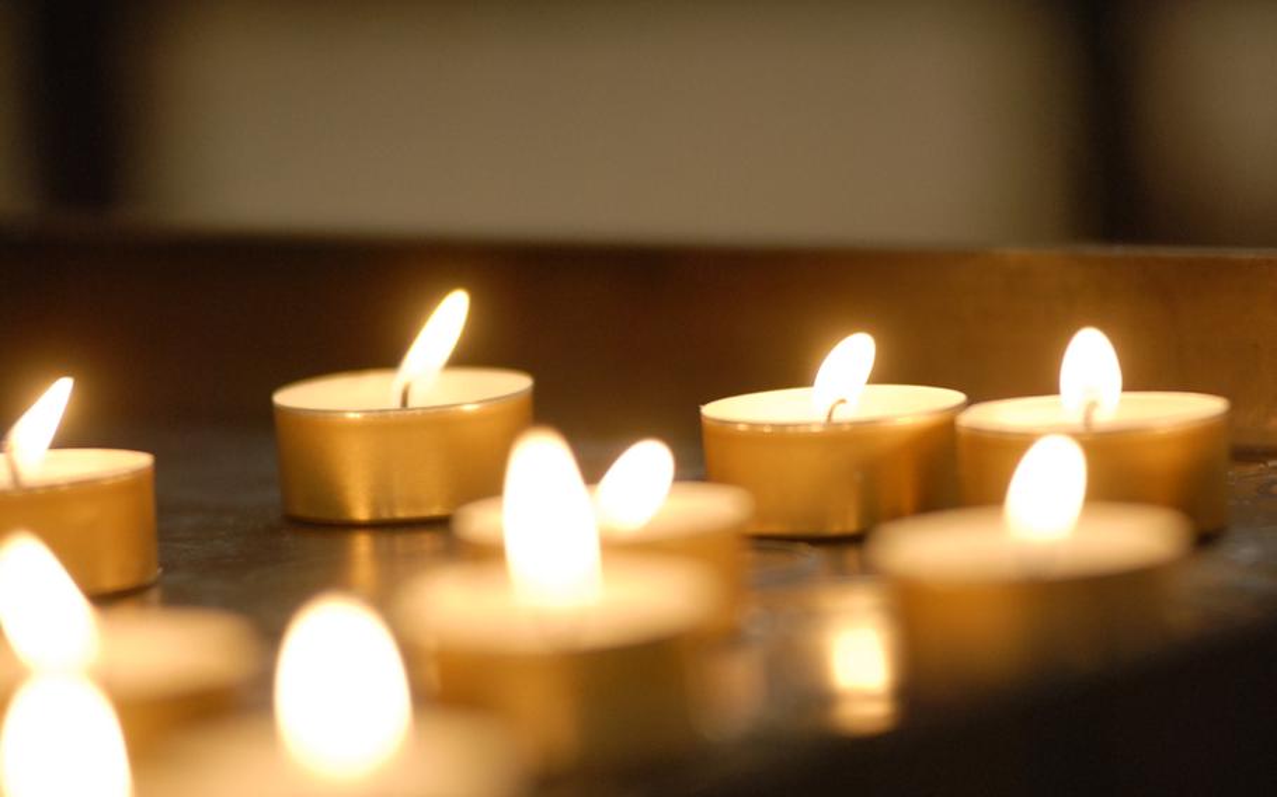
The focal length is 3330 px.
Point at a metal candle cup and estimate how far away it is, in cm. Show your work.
Position in the image: (1025, 594)
Opposite edges: (898, 613), (1182, 557)
Size in the image = √((1182 − 898)² + (613 − 557)²) = 289 px
Physical size ≈ 3.5 cm
Depth = focal length × physical size / size in the image = 3330 × 3.5 / 289 = 40.3 cm
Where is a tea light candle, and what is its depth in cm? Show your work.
Position in the image: (563, 629)
Opposite edges: (504, 505), (675, 752)
Size in the image = √((675 − 504)² + (752 − 505)²) = 300 px
Physical size ≈ 3.4 cm
Depth = focal length × physical size / size in the image = 3330 × 3.4 / 300 = 37.7 cm
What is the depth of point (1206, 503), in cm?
48.4
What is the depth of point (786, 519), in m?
0.504
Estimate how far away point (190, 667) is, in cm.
38.2
